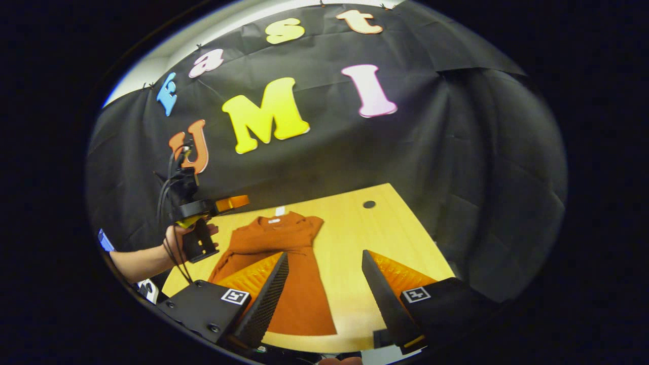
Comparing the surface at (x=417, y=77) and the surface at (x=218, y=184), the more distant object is the surface at (x=218, y=184).
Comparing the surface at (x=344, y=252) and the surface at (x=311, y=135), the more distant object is the surface at (x=311, y=135).
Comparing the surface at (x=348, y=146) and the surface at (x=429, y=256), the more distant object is the surface at (x=348, y=146).
